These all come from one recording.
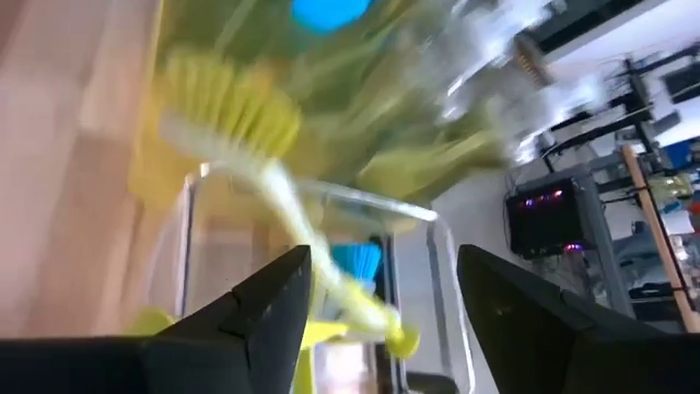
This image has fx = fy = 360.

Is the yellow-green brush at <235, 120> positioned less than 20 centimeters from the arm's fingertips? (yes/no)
Yes
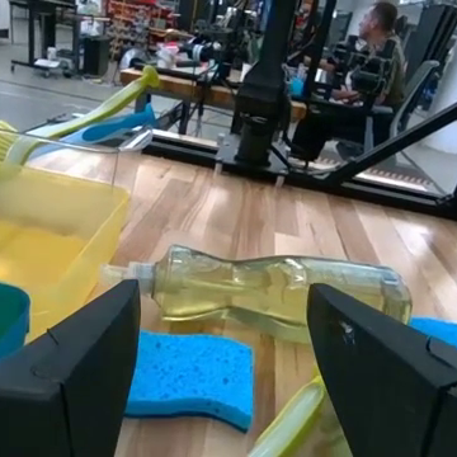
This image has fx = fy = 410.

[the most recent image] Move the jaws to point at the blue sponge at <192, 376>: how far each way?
1.2 centimeters to the left, 14.1 centimeters down
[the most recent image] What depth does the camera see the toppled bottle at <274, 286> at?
35.4 centimeters
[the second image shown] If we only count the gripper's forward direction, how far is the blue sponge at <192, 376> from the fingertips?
14.5 centimeters
